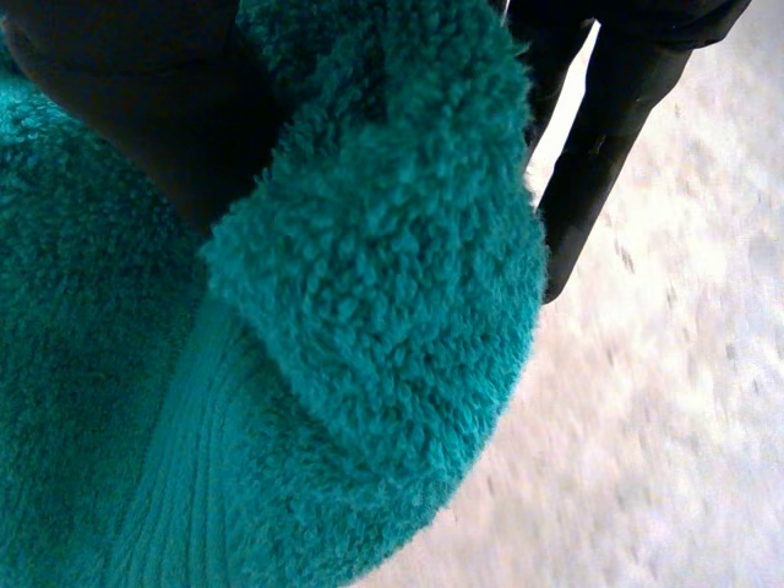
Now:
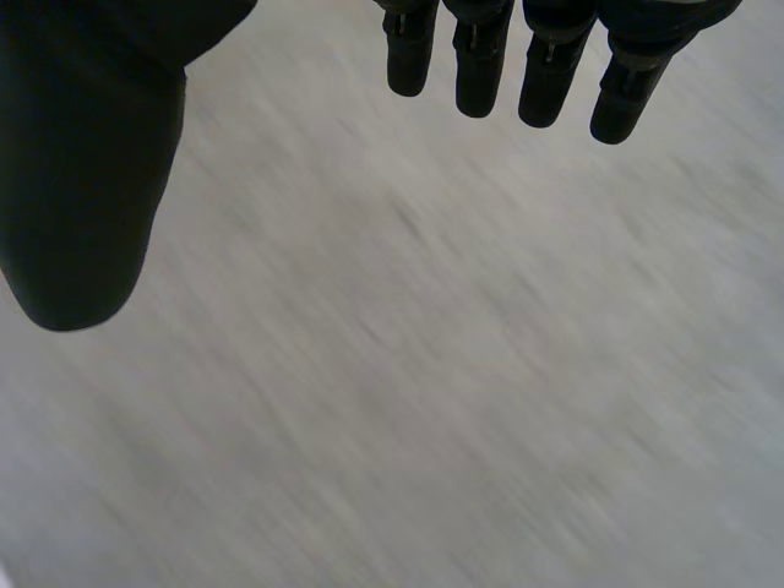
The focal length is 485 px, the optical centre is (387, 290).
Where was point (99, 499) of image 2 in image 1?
out of view
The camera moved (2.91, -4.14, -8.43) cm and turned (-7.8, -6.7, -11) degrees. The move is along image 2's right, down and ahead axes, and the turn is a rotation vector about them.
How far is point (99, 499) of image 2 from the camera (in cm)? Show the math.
Same point in image 1: out of view, so can't triangulate
Depth ≈ 51.2 cm
